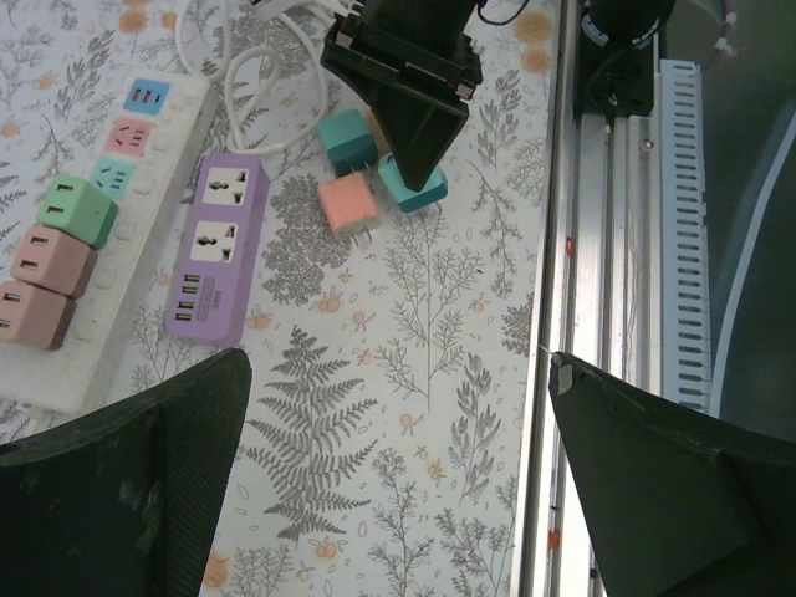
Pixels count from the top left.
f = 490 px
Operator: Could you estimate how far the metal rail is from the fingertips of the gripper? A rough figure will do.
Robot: 30 centimeters
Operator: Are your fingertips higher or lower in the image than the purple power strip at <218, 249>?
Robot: Lower
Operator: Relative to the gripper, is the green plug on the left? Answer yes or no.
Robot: Yes
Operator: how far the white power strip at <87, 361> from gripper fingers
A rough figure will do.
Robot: 31 centimeters
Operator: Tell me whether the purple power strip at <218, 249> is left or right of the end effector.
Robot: Left
